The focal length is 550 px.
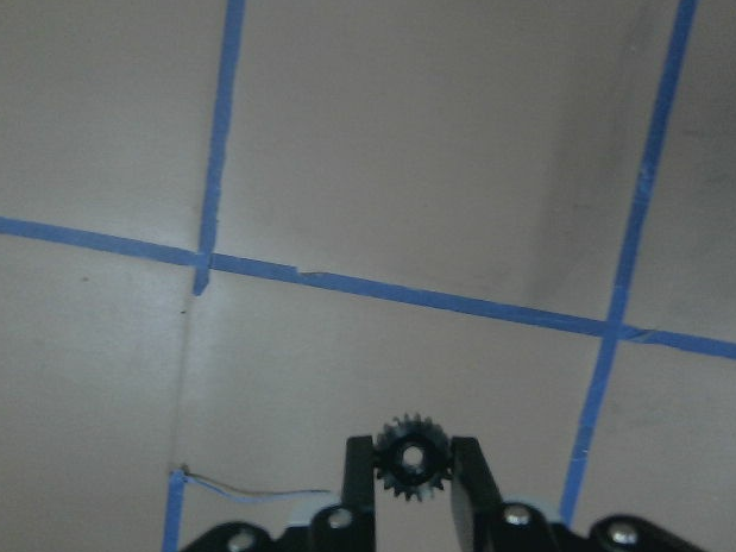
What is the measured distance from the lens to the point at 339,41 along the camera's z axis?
1.007ft

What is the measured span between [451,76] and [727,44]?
0.153 metres

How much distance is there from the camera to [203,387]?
1.131 feet

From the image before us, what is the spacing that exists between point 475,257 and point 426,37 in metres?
0.127

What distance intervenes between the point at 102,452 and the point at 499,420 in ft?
0.829

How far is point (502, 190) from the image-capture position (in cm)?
31.9

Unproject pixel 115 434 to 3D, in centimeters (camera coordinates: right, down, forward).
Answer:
(-16.0, 10.1, 35.2)

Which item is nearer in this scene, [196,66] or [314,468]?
[196,66]

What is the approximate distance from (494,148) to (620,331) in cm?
13.4

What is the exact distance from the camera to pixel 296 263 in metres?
0.330

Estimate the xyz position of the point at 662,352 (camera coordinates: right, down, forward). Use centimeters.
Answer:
(17.9, 4.7, 33.4)

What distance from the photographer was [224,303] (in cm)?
33.5

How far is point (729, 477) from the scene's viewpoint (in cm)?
34.7

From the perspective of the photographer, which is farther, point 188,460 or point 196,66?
point 188,460

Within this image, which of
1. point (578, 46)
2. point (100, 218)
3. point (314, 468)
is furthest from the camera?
point (314, 468)

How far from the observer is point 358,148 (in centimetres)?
31.7

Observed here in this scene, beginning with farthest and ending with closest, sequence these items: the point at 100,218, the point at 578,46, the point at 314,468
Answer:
the point at 314,468 > the point at 100,218 > the point at 578,46

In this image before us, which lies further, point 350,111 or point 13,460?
point 13,460

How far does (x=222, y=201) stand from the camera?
32.4 centimetres

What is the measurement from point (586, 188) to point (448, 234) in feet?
0.273

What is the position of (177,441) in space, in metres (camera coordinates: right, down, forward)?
(-0.120, 0.105, 0.351)

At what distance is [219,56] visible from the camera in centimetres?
31.0
